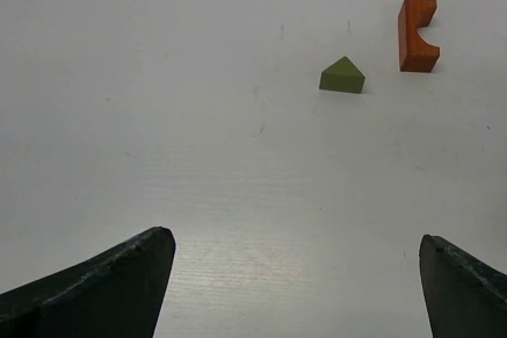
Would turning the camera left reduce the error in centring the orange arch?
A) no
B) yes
A

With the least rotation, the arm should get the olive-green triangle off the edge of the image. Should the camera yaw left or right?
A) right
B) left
B

